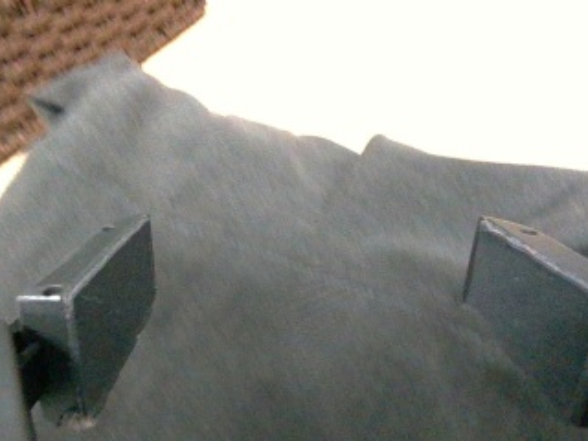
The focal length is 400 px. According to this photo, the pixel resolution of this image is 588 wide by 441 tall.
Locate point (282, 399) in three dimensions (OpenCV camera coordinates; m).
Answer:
(-0.004, 0.052, 0.116)

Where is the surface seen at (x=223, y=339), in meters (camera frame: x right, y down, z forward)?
(-0.022, 0.037, 0.123)

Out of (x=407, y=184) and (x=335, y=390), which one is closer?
(x=335, y=390)

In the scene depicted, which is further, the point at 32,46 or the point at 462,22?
the point at 462,22

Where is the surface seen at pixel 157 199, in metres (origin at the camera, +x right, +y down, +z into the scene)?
(-0.048, -0.007, 0.137)

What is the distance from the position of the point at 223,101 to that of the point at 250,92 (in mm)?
20

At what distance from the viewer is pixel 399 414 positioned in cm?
11.4

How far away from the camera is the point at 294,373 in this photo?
119mm

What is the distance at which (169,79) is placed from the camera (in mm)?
266

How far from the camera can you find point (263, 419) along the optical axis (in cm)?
11.4

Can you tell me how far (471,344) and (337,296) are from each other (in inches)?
1.56

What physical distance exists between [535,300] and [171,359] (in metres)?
0.097

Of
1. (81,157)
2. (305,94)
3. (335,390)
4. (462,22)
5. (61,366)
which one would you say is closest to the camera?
(61,366)

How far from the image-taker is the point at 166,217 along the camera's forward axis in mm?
135

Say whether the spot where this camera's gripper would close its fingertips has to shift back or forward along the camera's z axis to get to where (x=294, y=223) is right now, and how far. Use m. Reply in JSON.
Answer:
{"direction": "forward", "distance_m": 0.025}

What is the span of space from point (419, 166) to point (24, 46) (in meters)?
0.207

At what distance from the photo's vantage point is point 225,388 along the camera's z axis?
118mm

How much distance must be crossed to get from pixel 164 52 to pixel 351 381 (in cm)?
26.8

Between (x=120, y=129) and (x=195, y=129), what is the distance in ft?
0.091

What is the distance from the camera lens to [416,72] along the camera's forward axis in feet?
0.896

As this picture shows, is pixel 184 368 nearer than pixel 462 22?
Yes

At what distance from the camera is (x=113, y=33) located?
251 millimetres

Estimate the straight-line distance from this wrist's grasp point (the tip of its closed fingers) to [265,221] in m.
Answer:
0.027

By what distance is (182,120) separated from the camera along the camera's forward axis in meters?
0.154

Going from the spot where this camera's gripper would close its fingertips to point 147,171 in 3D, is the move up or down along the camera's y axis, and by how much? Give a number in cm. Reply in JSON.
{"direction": "up", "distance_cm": 2.4}

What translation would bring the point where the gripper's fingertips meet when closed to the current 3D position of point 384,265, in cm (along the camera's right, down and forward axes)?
(2.8, 0.8, 2.0)

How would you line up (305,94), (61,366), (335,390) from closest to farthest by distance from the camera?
(61,366) < (335,390) < (305,94)
